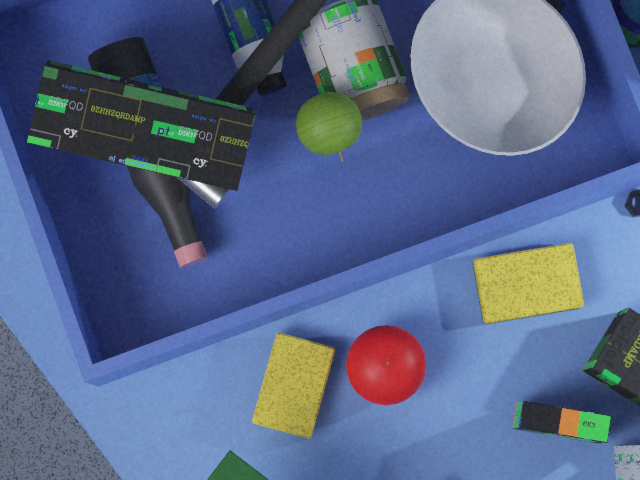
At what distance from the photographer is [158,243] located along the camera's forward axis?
1972mm

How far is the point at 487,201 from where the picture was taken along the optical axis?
6.483ft

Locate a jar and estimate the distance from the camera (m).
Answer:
(355, 56), 1.905 m

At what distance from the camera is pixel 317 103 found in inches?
73.41

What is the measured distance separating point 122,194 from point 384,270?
0.301 meters

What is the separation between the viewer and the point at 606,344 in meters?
1.892

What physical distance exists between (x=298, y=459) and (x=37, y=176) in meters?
0.391

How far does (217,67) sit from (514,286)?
1.235 feet

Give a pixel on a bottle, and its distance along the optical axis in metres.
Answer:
(248, 34), 1.942 metres

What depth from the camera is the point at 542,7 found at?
1.930m

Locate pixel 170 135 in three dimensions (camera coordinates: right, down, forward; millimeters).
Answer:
(-140, -98, 1823)

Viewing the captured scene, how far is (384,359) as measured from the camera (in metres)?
1.889

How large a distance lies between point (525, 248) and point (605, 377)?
0.534ft

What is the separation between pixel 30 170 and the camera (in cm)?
193.4

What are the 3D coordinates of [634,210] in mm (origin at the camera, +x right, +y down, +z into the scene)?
(318, -30, 1964)

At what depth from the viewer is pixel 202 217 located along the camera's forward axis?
197.5 cm
